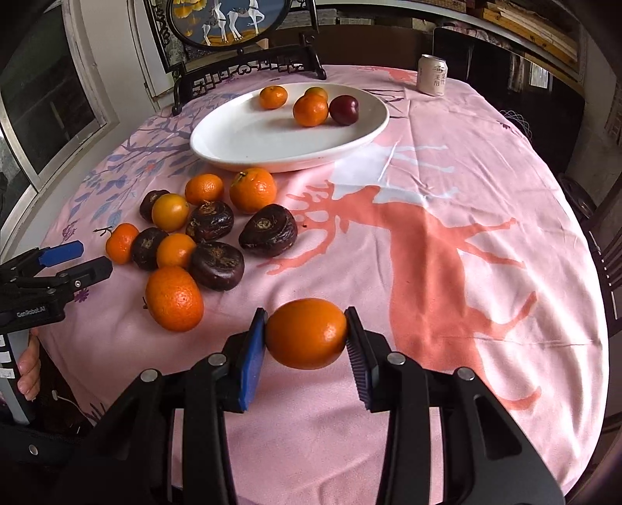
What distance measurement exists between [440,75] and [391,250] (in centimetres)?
44.3

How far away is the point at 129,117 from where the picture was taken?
36.78 inches

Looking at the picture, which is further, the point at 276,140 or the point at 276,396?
the point at 276,140

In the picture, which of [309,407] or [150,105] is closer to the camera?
[309,407]

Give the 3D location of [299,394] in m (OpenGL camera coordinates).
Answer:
(-0.005, -0.077, -0.115)

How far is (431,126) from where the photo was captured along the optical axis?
0.892ft

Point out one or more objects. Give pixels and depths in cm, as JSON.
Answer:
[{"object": "round painted screen", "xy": [248, 66], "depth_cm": 45.9}, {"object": "drink can", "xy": [432, 74], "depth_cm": 33.1}, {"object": "dark red plum", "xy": [344, 109], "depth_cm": 24.7}, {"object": "white plate", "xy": [248, 140], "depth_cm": 27.7}]

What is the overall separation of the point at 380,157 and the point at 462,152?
0.387ft

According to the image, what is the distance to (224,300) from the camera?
0.518 feet

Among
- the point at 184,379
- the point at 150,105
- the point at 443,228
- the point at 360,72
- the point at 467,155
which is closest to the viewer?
the point at 184,379

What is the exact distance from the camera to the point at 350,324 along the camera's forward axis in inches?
4.00

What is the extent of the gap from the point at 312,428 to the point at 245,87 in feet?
2.064

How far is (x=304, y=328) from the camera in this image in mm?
97

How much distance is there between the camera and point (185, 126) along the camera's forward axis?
380 mm

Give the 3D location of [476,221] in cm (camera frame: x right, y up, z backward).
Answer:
(14.9, 2.9, -17.2)

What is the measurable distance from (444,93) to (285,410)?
60.6 cm

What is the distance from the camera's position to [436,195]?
0.194m

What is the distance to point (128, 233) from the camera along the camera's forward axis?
0.582 feet
